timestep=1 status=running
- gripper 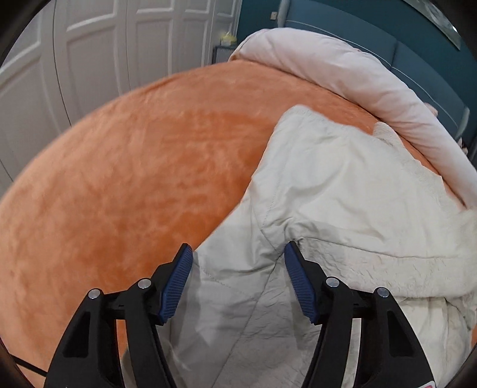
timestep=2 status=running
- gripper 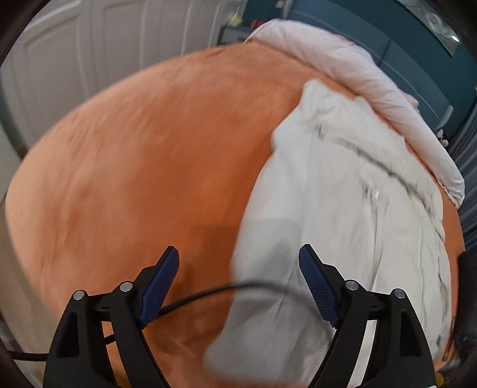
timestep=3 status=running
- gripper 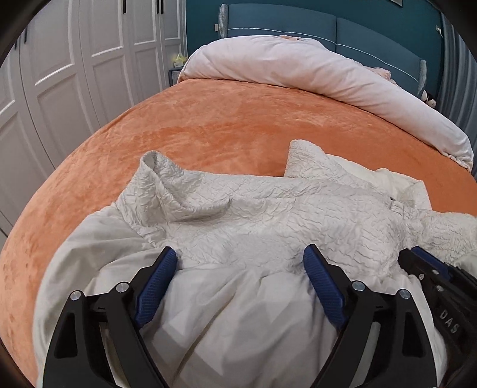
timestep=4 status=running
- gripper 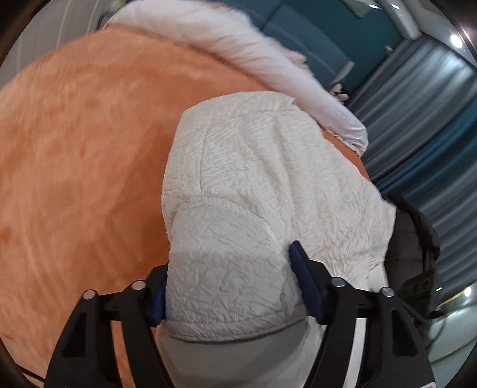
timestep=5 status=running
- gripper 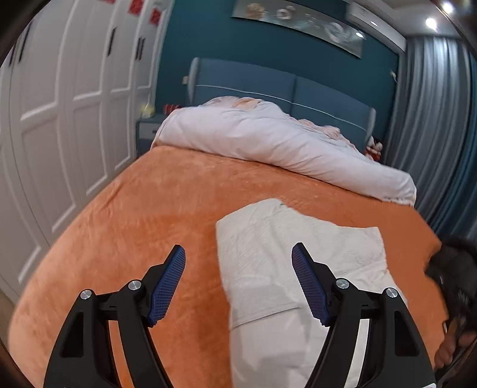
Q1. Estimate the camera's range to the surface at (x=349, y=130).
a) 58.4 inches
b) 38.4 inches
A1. a

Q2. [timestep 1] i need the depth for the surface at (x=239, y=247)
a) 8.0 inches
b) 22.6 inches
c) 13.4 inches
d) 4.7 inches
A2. d

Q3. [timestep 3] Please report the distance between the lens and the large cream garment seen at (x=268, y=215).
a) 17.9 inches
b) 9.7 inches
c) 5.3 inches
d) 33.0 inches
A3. c

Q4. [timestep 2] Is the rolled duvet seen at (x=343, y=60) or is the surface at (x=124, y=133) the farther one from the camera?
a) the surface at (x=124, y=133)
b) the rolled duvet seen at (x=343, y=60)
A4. b

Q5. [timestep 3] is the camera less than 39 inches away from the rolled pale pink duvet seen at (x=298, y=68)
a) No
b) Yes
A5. b

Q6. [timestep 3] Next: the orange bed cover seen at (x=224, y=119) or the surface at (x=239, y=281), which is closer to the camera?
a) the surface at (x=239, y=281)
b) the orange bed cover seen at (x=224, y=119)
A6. a

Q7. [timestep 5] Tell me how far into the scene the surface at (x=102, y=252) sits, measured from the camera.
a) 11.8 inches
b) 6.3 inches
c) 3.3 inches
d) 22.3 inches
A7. a

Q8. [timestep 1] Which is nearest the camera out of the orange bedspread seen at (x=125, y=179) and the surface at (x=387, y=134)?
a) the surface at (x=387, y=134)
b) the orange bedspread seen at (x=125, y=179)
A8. b

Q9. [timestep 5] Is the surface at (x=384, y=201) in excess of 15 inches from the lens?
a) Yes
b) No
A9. a

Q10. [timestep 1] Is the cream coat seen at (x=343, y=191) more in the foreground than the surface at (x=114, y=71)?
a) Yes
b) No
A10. a

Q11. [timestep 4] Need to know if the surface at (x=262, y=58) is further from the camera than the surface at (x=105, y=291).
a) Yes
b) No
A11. a

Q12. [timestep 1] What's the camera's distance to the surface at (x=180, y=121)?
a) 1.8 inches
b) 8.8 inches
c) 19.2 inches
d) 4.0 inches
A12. b

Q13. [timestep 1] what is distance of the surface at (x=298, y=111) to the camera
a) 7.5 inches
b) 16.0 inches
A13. a

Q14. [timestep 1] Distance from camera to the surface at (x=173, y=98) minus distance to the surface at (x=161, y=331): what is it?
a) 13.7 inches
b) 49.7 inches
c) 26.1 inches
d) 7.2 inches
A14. d

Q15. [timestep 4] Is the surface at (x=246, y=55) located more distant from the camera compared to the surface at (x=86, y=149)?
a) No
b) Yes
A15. b

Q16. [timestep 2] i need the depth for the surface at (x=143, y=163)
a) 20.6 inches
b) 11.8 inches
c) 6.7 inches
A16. c

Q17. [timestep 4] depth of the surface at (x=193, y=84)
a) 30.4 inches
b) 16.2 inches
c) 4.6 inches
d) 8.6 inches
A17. b

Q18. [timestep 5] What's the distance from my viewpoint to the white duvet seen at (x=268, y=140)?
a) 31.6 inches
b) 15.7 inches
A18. a

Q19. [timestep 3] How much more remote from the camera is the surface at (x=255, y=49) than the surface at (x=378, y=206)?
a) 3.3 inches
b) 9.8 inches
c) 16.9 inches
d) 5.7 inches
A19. c

